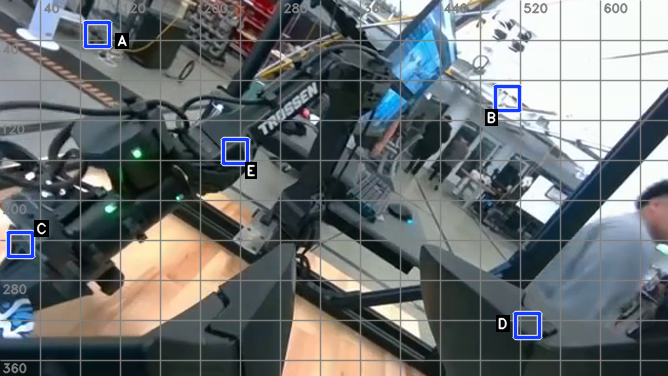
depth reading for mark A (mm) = 3848
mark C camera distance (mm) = 312
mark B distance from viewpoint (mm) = 4398
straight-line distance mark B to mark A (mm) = 4481
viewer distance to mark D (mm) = 61
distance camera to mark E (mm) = 410
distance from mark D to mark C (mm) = 390
